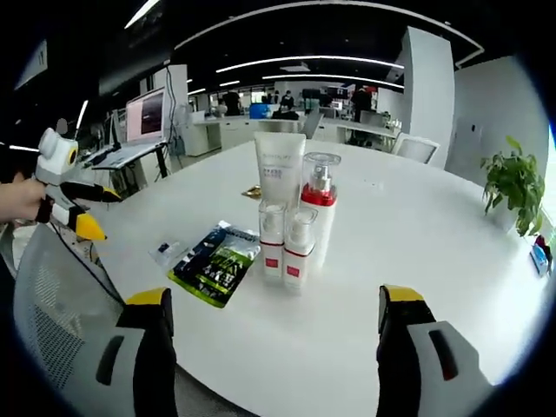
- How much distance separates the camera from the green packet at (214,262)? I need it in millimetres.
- Close to 271 mm.
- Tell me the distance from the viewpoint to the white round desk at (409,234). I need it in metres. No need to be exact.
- About 0.31 m.
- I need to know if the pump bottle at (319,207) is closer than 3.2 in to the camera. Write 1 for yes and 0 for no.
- 0
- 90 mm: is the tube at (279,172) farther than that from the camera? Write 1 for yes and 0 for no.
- 1
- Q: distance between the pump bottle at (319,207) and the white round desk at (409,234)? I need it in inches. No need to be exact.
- Somewhere around 11 in.
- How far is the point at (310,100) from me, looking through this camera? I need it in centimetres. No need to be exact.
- It's about 474 cm away.
